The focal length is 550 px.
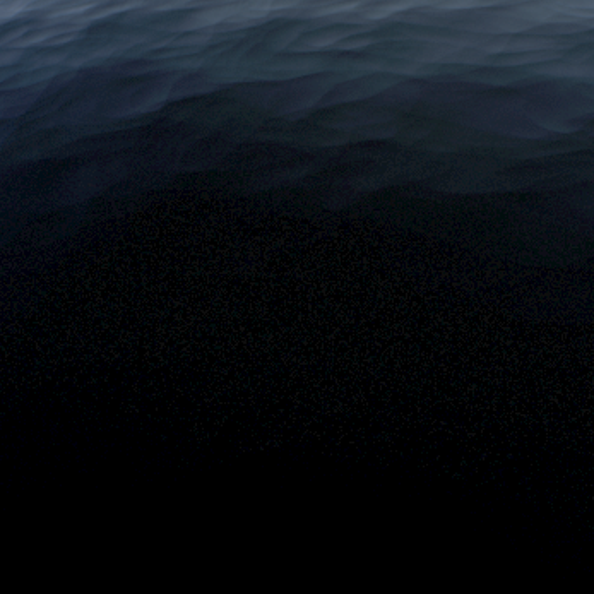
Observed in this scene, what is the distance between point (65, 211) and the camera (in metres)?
22.5

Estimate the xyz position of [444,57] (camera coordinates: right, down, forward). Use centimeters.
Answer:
(787, -1333, 3196)

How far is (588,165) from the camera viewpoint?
2445 centimetres

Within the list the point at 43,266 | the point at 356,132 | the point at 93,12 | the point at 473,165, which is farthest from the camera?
the point at 93,12

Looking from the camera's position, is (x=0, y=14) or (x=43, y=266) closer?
(x=43, y=266)

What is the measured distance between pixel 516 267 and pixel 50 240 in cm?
1751

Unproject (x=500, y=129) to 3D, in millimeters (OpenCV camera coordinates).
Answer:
(8964, -7644, 26565)

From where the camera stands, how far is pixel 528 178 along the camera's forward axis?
78.2 ft

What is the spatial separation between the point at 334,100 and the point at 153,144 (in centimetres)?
968

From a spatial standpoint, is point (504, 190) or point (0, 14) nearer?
point (504, 190)

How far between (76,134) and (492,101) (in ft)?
68.2

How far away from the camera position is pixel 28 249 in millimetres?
20765

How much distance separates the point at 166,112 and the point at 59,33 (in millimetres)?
15863

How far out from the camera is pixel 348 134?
2644 centimetres

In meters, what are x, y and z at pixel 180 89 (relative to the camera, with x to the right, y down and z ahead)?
(-6.66, -11.69, 30.07)

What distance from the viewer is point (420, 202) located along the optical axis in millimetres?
22749

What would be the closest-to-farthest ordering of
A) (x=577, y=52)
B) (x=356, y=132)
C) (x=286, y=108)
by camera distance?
(x=356, y=132)
(x=286, y=108)
(x=577, y=52)

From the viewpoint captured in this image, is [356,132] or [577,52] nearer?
[356,132]

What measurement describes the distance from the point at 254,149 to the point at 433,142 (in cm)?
807

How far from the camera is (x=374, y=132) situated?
26.5 metres

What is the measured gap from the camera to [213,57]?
108 feet

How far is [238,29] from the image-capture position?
35778 mm

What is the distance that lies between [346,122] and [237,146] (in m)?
5.52
